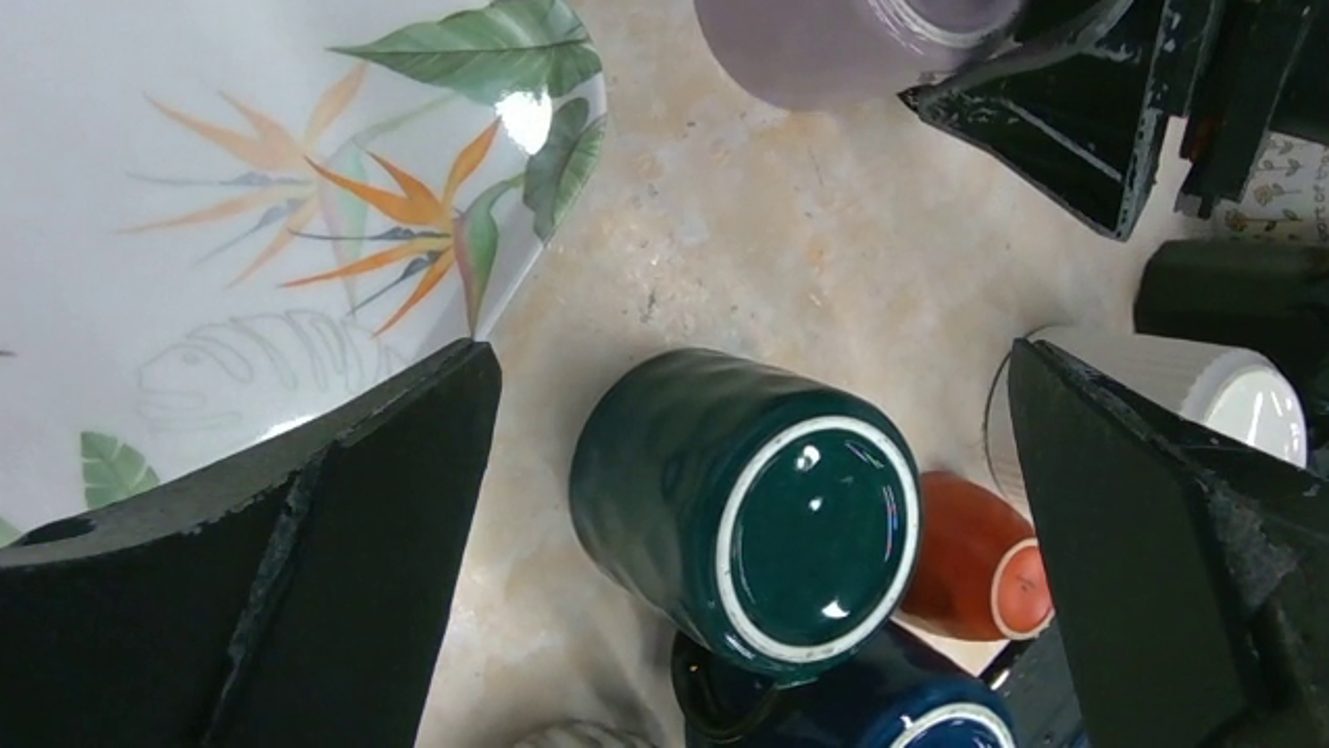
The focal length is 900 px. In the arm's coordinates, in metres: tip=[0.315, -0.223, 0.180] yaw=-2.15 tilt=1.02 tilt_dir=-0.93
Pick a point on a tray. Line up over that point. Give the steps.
Tray: pixel (61, 165)
Spot straight below the gripper: (504, 332)
Gap right in the picture ≈ -0.116 m
Gap up in the picture ≈ 0.044 m
Picture right, in the arm's axes = (cos(yaw), sin(yaw)) = (cos(-2.15), sin(-2.15)) = (-0.547, -0.837)
Picture up, in the arm's axes = (-sin(yaw), cos(yaw)) = (0.837, -0.547)
Move = gap right × picture right + gap up × picture up = -0.116 × (-0.547, -0.837) + 0.044 × (0.837, -0.547) = (0.100, 0.073) m
New position = tip + move = (0.315, -0.223) + (0.100, 0.073) = (0.415, -0.150) m
Length of the move = √(0.100² + 0.073²) = 0.124 m
Lined up already (within 0.02 m)? 0.124 ≥ 0.02, so no
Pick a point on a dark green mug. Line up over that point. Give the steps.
Dark green mug: pixel (748, 509)
Spot straight below the gripper: (504, 332)
Gap right in the picture ≈ 0.046 m
Gap up in the picture ≈ -0.045 m
Picture right, in the arm's axes = (cos(yaw), sin(yaw)) = (cos(-2.15), sin(-2.15)) = (-0.547, -0.837)
Picture up, in the arm's axes = (-sin(yaw), cos(yaw)) = (0.837, -0.547)
Move = gap right × picture right + gap up × picture up = 0.046 × (-0.547, -0.837) + (-0.045) × (0.837, -0.547) = (-0.063, -0.014) m
New position = tip + move = (0.315, -0.223) + (-0.063, -0.014) = (0.252, -0.237) m
Length of the move = √((-0.063)² + (-0.014)²) = 0.065 m
Lined up already (within 0.02 m)? 0.065 ≥ 0.02, so no
